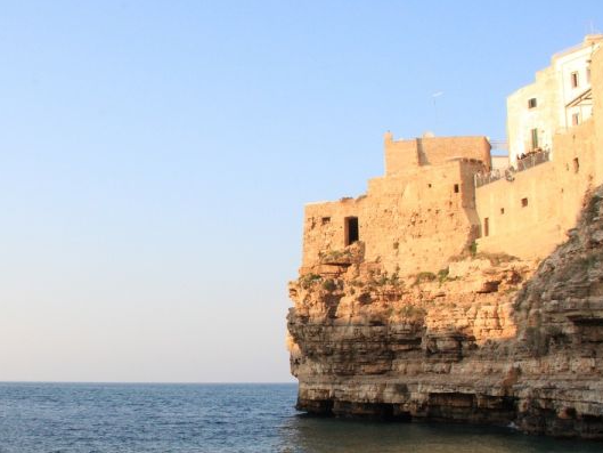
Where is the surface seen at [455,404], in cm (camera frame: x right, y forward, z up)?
(831, 4274, -971)

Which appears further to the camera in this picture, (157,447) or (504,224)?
(504,224)

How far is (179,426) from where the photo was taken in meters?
51.4

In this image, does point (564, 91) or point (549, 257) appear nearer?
point (549, 257)

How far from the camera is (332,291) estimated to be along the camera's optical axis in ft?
169

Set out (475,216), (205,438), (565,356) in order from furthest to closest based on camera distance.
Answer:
1. (475,216)
2. (205,438)
3. (565,356)

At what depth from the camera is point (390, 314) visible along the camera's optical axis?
48375mm

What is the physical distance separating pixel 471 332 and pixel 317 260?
1522cm

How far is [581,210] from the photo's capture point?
38.2 meters

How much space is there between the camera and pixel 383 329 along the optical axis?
47895 millimetres

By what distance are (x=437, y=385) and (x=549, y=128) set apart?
23.1m

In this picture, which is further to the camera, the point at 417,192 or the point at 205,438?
the point at 417,192

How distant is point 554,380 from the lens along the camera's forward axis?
34.1 m

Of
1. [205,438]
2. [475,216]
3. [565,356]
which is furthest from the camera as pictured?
[475,216]

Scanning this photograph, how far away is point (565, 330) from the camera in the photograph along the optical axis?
33623 mm

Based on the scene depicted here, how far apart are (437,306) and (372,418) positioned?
841 centimetres

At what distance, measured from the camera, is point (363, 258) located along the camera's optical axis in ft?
174

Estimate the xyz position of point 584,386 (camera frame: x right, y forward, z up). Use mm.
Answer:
(11105, 31677, -6357)

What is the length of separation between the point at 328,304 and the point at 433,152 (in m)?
12.6

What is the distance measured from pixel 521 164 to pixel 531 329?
12.6 meters

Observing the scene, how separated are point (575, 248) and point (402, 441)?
1170 centimetres

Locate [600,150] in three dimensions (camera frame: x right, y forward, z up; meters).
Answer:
(13.53, 37.32, 3.42)

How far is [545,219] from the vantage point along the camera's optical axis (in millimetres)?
41132
